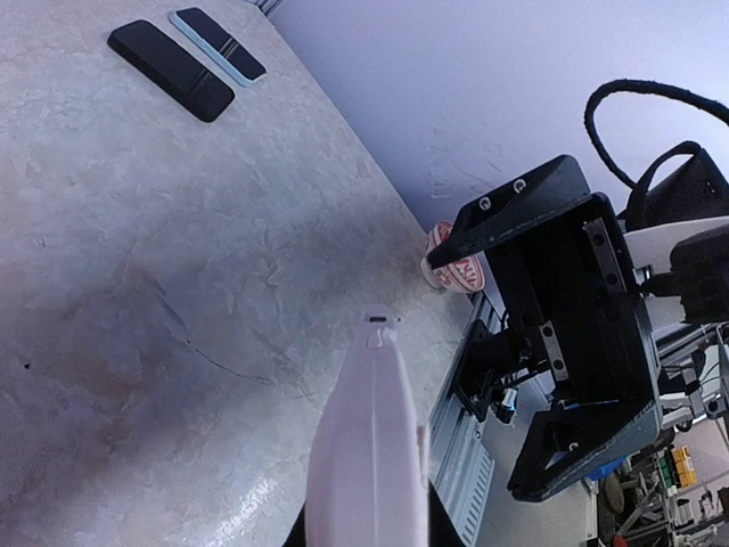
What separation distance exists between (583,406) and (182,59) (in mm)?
465

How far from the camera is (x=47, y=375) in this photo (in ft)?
0.52

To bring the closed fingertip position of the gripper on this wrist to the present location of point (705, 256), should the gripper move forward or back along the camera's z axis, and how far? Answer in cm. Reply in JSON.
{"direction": "forward", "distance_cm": 2.0}

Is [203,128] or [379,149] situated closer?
[203,128]

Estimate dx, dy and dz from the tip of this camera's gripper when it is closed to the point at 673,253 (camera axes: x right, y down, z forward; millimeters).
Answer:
(122, -59, 34)

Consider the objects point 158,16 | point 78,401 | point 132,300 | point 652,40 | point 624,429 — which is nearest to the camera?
point 624,429

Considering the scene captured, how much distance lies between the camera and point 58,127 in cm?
22.4

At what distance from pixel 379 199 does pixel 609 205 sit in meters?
0.44

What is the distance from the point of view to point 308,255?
38.9 cm

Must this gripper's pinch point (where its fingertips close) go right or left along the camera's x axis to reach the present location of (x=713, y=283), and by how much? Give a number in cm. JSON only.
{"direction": "right", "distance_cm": 13.1}

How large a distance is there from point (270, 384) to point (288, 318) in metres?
0.07

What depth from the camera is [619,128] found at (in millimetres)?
552

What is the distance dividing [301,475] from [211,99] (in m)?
0.36

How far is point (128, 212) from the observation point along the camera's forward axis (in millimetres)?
249

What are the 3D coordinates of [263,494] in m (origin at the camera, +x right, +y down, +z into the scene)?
(-0.065, 0.139, 0.224)

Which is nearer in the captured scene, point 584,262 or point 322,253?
point 584,262

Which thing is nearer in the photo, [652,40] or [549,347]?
[549,347]

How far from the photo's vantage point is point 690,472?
2.48 m

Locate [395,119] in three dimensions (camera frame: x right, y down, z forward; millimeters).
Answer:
(55, -285, 703)

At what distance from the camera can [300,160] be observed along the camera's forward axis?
46.9 cm

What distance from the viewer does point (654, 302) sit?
0.16 metres

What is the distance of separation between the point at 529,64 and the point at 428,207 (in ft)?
1.05

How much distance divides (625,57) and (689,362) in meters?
0.58

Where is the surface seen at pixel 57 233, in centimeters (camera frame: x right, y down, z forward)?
(-19.1, -2.5, 19.8)

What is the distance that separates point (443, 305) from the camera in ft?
1.89

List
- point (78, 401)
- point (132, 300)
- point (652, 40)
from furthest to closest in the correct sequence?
point (652, 40)
point (132, 300)
point (78, 401)

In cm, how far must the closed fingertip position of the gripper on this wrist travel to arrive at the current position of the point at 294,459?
18.7
